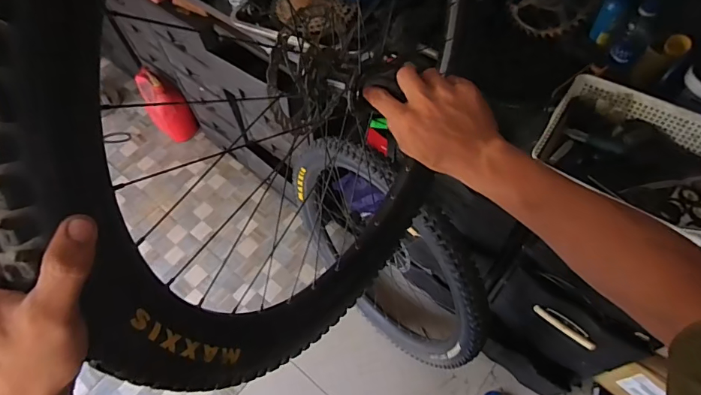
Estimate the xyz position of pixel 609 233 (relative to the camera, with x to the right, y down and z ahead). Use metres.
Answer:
(0.228, 0.031, 0.383)

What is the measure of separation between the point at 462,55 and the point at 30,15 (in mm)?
664

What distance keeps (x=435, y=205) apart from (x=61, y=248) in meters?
0.799

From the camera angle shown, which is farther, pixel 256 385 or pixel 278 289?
pixel 278 289

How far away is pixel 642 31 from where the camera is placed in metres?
0.831

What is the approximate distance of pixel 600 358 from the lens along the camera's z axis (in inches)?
40.43

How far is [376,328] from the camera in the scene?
4.795 ft

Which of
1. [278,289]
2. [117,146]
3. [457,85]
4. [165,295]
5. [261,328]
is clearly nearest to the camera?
[165,295]

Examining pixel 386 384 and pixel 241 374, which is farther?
pixel 386 384

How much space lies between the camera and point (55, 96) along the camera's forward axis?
22.7 cm

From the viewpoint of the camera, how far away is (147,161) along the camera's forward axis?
1930mm

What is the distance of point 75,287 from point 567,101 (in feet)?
2.842

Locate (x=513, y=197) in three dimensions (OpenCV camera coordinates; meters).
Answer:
(0.160, 0.000, 0.427)

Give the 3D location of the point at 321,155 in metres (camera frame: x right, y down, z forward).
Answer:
(-0.090, -0.132, 1.351)

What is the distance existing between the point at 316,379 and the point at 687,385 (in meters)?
1.256

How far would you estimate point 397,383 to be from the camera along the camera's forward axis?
139.6 cm

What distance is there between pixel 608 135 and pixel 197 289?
1399mm

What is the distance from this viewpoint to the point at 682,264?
0.364m

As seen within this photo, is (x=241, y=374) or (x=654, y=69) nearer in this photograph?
(x=241, y=374)

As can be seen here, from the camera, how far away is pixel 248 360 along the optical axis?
502 millimetres

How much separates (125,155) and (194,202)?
0.420m

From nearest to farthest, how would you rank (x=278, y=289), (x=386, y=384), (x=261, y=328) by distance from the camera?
(x=261, y=328)
(x=386, y=384)
(x=278, y=289)

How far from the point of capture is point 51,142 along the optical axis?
0.234m
